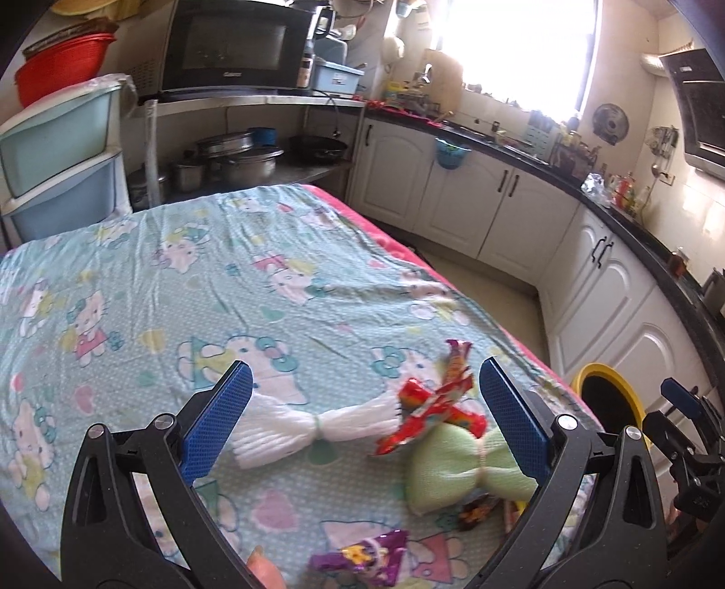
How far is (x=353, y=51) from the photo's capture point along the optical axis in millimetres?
1301

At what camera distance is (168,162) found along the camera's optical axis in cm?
78.5

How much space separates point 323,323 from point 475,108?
190.6cm

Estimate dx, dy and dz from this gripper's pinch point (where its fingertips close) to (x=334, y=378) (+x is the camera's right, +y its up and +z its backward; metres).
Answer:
(-0.027, -0.054, -0.133)

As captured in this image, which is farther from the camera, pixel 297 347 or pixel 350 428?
pixel 297 347

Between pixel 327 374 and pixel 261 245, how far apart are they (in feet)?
0.790

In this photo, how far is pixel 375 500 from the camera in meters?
0.176

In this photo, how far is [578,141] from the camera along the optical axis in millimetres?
1220

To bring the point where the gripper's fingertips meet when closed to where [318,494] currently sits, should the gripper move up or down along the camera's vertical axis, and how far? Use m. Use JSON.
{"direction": "down", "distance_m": 0.127}

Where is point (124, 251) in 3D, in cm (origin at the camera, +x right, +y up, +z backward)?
(-37.8, 5.8, -32.2)

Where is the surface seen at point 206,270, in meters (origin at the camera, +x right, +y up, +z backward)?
(-0.211, 0.024, -0.337)

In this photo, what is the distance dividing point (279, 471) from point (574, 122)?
2.233m

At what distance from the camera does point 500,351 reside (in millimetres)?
338

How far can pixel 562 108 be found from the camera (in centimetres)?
123.7

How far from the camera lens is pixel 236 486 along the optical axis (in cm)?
15.9

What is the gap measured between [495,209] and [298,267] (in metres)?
1.293

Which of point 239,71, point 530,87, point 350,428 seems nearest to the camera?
point 350,428

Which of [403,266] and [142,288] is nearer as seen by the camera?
[142,288]

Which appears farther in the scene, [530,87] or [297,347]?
[530,87]

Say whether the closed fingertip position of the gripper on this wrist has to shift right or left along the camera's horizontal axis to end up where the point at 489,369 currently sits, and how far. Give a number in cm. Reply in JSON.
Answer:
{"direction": "right", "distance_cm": 5.2}

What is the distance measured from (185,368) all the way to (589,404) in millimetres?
743

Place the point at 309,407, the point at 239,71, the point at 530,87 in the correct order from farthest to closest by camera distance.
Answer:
the point at 530,87 → the point at 239,71 → the point at 309,407

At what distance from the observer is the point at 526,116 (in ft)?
4.465

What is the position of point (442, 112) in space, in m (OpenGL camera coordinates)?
(0.540, 1.190, -1.560)

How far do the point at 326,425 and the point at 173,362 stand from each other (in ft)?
0.548

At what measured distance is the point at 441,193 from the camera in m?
1.402

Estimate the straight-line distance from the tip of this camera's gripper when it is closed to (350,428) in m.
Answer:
0.102
